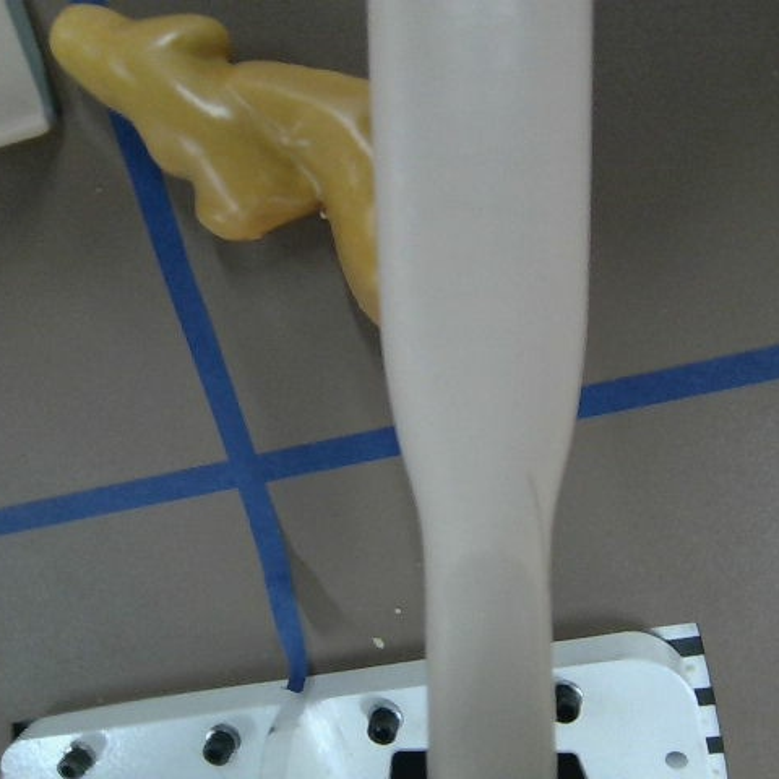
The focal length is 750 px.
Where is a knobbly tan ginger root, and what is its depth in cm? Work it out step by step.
Position in the image: (266, 138)
Endpoints: (196, 208), (276, 63)
Size in pixels = √((276 − 196)² + (208 − 63)²) = 166 px
Actual size ≈ 4.3 cm
Depth = focal length × actual size / size in pixels = 750 × 4.3 / 166 = 19.4 cm
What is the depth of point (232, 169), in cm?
19.4
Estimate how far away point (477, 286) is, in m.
0.112
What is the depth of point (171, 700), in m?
0.274
